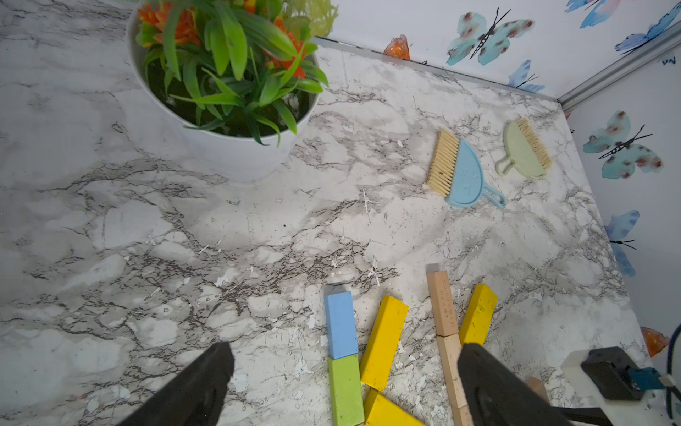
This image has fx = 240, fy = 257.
Between the surface at (x=161, y=220) and the surface at (x=588, y=262), the one that lies farther from the camera is the surface at (x=588, y=262).
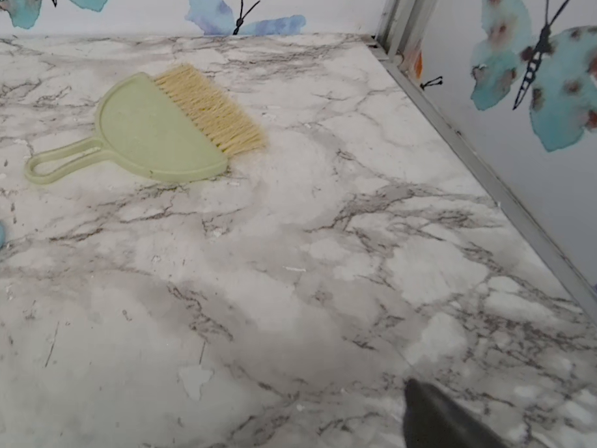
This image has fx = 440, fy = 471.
Between the surface at (x=274, y=342) and the surface at (x=286, y=148), the one that lies farther from the camera is the surface at (x=286, y=148).
